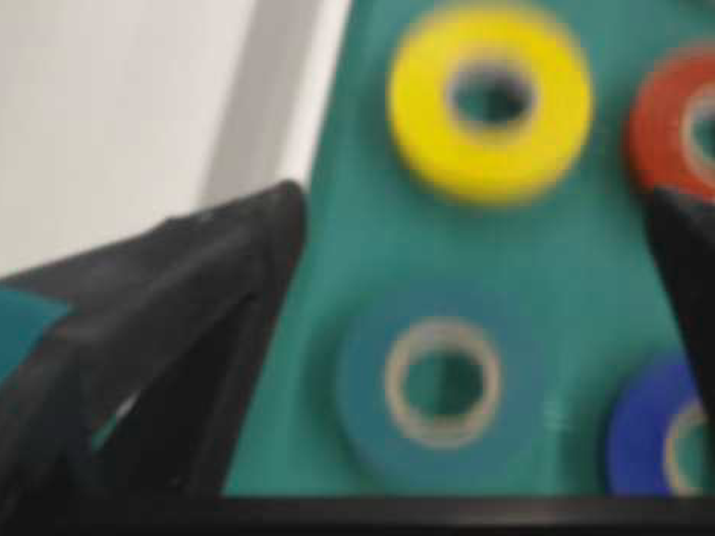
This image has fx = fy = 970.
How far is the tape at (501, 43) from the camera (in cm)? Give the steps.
Real size ≈ 7.7 cm
Edge pixels: (388, 100), (592, 100)
Apparent size = 592 − 388 = 204 px
Depth = focal length × real size ÷ apparent size = 970 × 7.7 ÷ 204 = 36.6 cm
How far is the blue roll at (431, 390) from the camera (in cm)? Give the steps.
Real size ≈ 7.0 cm
Edge pixels: (336, 390), (544, 390)
Apparent size = 544 − 336 = 208 px
Depth = focal length × real size ÷ apparent size = 970 × 7.0 ÷ 208 = 32.6 cm
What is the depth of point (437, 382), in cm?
34.5
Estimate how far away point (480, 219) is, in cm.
36.8
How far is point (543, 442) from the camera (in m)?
0.344
